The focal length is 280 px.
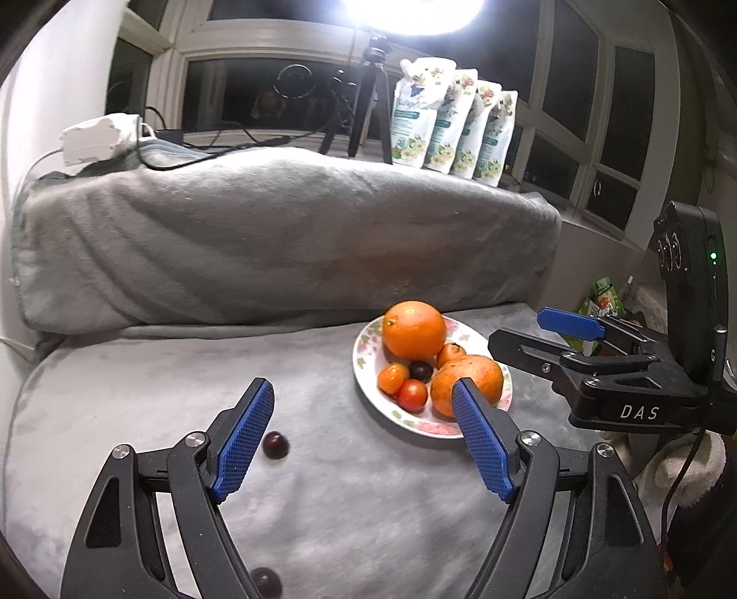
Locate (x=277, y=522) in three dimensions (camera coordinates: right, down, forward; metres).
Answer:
(-0.064, 0.162, 0.160)

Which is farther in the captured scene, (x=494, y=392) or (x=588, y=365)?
(x=494, y=392)

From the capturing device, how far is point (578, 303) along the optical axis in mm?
645

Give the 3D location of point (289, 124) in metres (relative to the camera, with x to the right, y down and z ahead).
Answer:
(-0.264, -0.655, 0.845)

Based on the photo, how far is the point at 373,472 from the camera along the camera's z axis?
0.210 metres

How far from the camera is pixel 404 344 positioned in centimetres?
28.2

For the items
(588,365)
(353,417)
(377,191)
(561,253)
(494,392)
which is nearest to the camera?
(588,365)

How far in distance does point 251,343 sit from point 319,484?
177 mm

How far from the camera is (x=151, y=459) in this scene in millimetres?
61

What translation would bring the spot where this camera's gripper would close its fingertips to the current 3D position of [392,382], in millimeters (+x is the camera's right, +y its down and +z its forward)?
(28, 36, 125)

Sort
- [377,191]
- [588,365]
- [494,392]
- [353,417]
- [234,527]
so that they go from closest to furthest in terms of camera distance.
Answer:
[588,365] < [234,527] < [494,392] < [353,417] < [377,191]

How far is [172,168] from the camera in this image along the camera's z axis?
0.201 metres

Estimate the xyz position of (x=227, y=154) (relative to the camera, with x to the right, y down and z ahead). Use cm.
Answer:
(-13.8, -15.4, 23.4)

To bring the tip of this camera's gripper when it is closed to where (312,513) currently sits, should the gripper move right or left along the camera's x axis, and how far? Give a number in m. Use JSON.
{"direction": "left", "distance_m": 0.039}

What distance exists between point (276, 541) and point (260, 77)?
3.773ft

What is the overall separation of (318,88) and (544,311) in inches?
40.54

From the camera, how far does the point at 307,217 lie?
25.8cm

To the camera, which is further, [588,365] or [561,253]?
[561,253]

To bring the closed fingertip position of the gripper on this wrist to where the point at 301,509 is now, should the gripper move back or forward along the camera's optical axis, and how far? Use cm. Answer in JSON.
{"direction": "forward", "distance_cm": 4.2}

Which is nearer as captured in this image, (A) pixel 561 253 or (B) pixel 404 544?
(B) pixel 404 544

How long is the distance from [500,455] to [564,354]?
0.068m

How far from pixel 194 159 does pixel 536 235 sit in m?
0.498

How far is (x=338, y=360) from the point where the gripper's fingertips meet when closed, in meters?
0.183

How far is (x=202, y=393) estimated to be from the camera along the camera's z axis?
238 millimetres

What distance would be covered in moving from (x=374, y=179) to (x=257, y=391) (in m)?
0.245

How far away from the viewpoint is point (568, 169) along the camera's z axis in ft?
4.334

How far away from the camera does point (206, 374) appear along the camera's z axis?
0.257m
